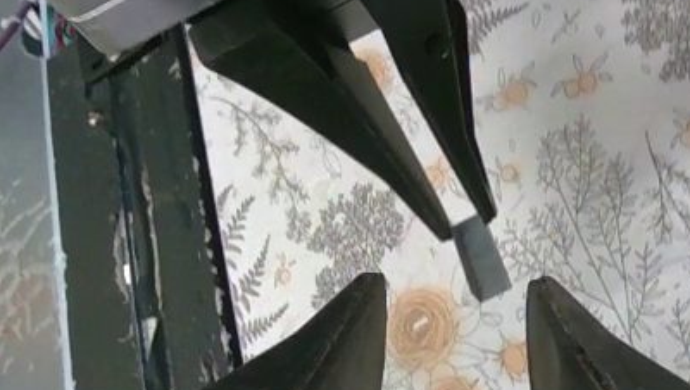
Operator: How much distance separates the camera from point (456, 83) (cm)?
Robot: Around 21.9 cm.
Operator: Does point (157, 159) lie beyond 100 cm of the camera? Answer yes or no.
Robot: no
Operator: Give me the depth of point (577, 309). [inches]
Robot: Its depth is about 4.7 in.
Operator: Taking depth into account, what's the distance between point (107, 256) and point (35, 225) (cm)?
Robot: 8.5 cm or so.
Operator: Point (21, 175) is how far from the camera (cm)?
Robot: 58.2 cm or so.
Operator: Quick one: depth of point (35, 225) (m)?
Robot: 0.556 m from the camera.
